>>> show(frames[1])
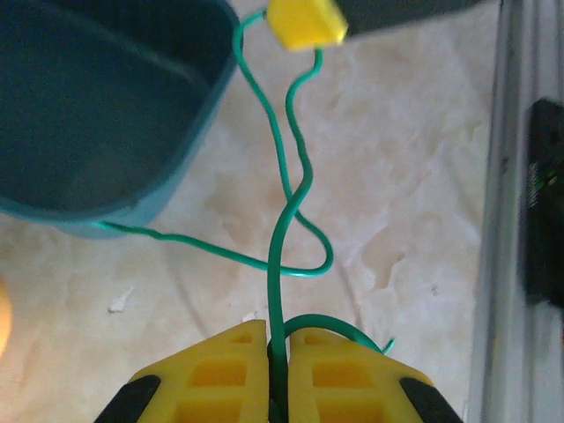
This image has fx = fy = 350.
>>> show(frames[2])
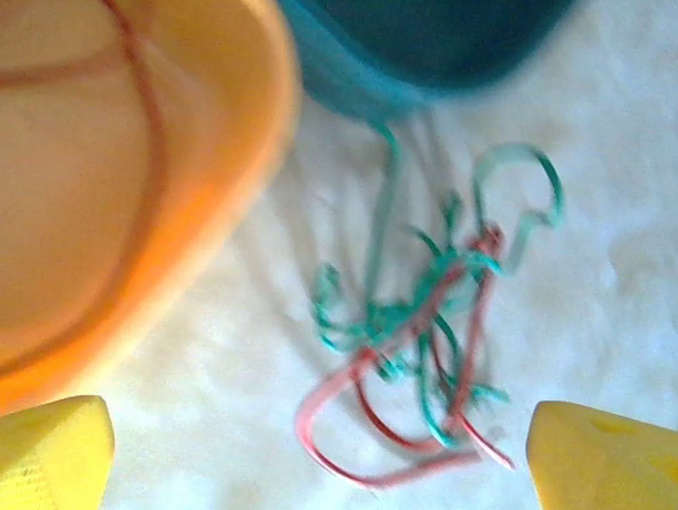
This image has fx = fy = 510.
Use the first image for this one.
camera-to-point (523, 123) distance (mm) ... 312
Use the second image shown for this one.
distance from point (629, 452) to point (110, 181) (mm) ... 178
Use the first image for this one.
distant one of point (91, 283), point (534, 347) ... point (534, 347)
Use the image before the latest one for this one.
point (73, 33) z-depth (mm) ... 239
